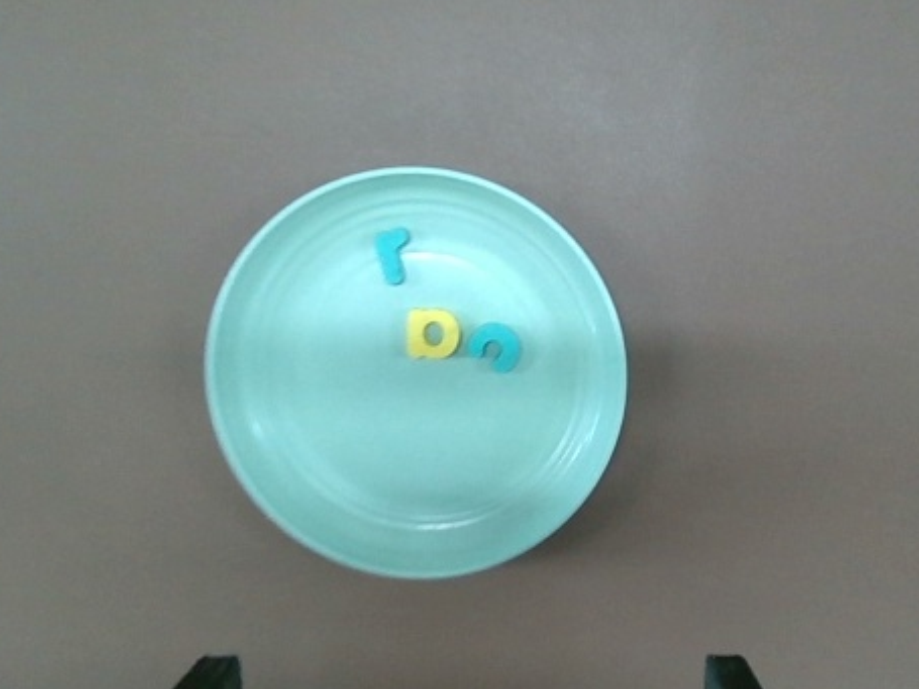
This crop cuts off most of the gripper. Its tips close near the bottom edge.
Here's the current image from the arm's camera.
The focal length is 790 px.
Operator: Moving forward 10 cm along where it's aimed, does the hand stay short of the green plate at pixel (419, 469)? (yes/no)
Robot: yes
Operator: Give the horizontal offset in the image from the fingertips to the green plate at pixel (419, 469). Use cm.
Robot: left: 4.4 cm
